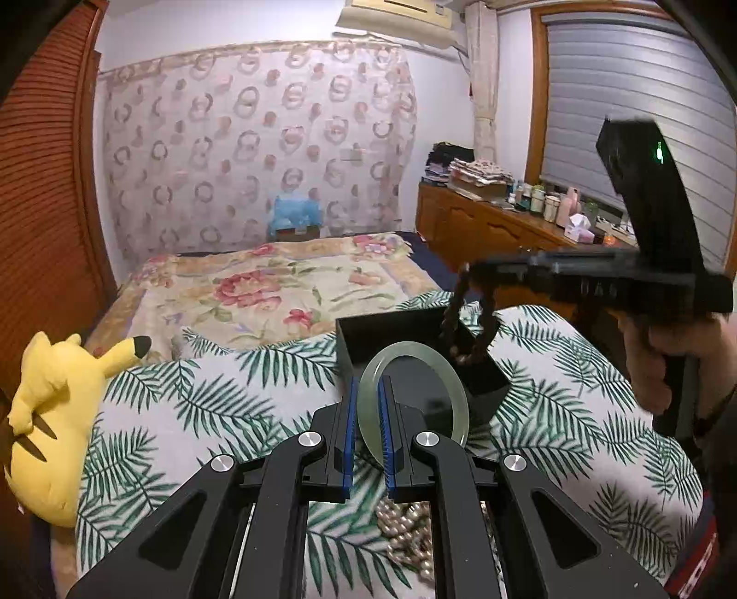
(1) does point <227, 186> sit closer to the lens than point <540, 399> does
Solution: no
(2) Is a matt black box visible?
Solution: yes
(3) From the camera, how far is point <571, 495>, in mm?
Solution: approximately 171 mm
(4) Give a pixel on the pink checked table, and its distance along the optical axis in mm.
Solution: I can't see the pink checked table here.
